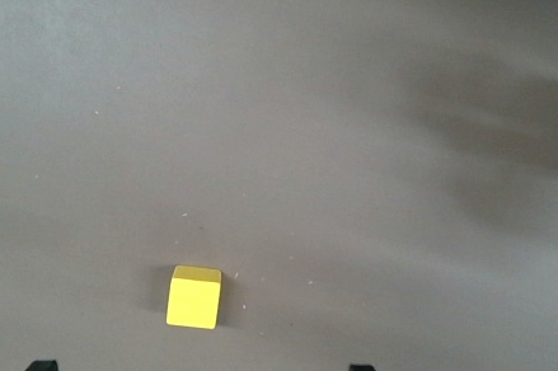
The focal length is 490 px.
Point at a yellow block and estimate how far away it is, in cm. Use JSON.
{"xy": [193, 300], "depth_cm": 49.6}
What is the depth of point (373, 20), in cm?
50.3
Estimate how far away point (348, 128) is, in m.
0.52
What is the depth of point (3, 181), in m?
0.53
